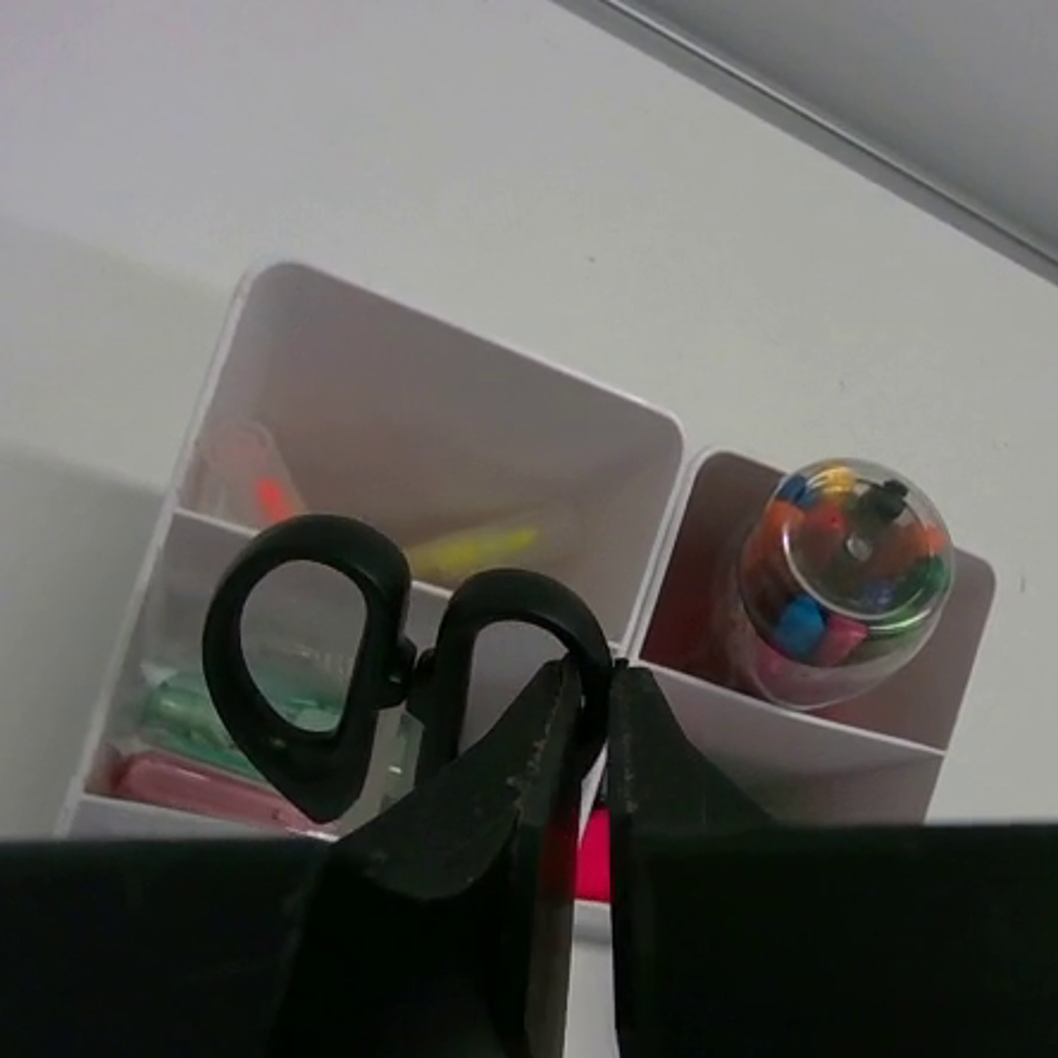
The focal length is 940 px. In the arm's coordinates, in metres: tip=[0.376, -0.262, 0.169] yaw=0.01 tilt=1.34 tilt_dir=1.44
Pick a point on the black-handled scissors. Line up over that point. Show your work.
Black-handled scissors: at (320, 768)
Where the gripper would land: (336, 832)
Error right in the picture ≈ -0.035 m
Error up in the picture ≈ -0.012 m, after correcting for the viewing angle (in raw pixels, the point is above the landing spot)
Picture right, in the arm's axes = (cos(yaw), sin(yaw)) = (cos(0.01), sin(0.01)) = (1.000, 0.010)
Picture up, in the arm's axes = (-sin(yaw), cos(yaw)) = (-0.010, 1.000)
Move = error right × picture right + error up × picture up = -0.035 × (1.000, 0.010) + (-0.012) × (-0.010, 1.000) = (-0.035, -0.012) m
Target = tip + move = (0.376, -0.262) + (-0.035, -0.012) = (0.341, -0.274) m
Distance to move = √((-0.035)² + (-0.012)²) = 0.037 m
Lined up to begin with (within 0.02 m)? 0.037 ≥ 0.02, so no
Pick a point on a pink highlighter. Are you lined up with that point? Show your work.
Pink highlighter: at (148, 775)
Where the gripper would land: (336, 832)
Error right in the picture ≈ -0.052 m
Error up in the picture ≈ 0.010 m
Picture right, in the arm's axes = (cos(yaw), sin(yaw)) = (cos(0.01), sin(0.01)) = (1.000, 0.010)
Picture up, in the arm's axes = (-sin(yaw), cos(yaw)) = (-0.010, 1.000)
Move = error right × picture right + error up × picture up = -0.052 × (1.000, 0.010) + 0.010 × (-0.010, 1.000) = (-0.052, 0.009) m
Target = tip + move = (0.376, -0.262) + (-0.052, 0.009) = (0.324, -0.253) m
Distance to move = √((-0.052)² + 0.009²) = 0.053 m
Lined up (within 0.02 m)? 0.053 ≥ 0.02, so no
